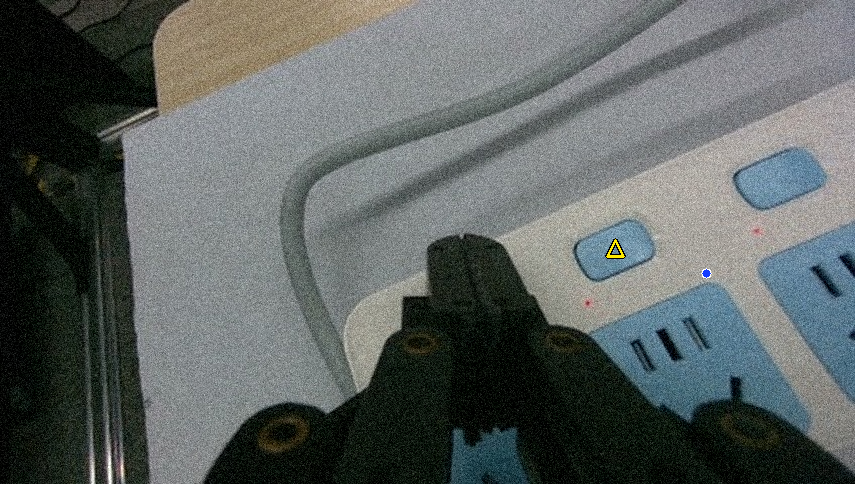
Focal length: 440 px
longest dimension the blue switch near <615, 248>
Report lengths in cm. About 1.9 centimetres.
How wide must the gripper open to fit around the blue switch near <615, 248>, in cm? About 1.2 centimetres.
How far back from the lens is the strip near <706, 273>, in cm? About 10.1 centimetres.
